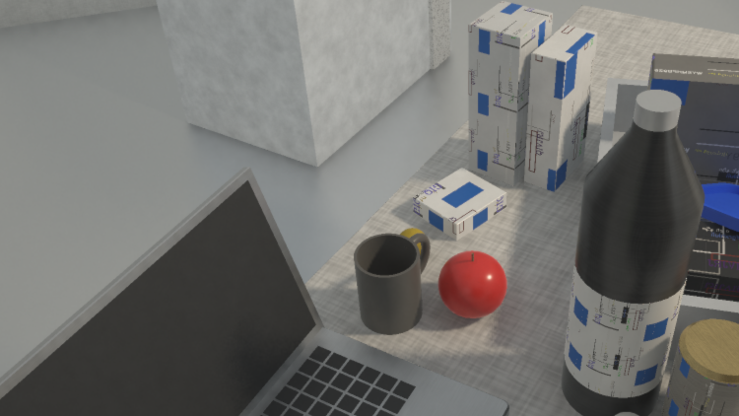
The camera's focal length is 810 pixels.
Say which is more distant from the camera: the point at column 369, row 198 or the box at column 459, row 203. the point at column 369, row 198
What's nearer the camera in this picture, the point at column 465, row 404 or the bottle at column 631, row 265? the bottle at column 631, row 265
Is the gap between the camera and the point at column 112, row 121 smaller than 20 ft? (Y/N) Y
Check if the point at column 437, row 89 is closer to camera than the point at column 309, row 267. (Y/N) N
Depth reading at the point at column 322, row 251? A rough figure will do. 7 ft
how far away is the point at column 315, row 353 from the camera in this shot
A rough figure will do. 3 ft
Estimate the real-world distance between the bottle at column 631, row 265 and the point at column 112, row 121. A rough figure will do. 8 ft
